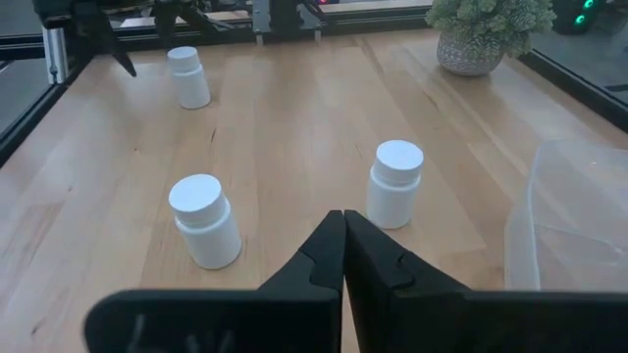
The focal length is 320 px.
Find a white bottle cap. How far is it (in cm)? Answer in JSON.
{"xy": [397, 165], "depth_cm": 23.7}
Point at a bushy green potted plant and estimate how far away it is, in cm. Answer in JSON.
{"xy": [485, 27], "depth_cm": 39.5}
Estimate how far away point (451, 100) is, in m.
0.430
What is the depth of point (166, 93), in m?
0.459
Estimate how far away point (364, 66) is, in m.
0.511
